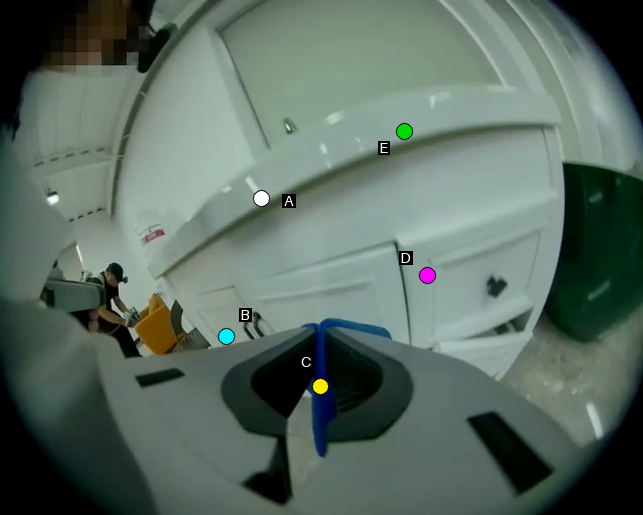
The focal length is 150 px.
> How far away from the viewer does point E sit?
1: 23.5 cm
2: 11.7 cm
2
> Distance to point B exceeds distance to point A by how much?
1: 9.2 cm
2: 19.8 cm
2
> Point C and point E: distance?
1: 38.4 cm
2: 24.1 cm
2
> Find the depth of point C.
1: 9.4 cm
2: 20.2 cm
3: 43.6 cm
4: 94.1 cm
1
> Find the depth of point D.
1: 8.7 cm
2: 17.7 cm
2
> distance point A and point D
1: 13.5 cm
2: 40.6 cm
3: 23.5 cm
3
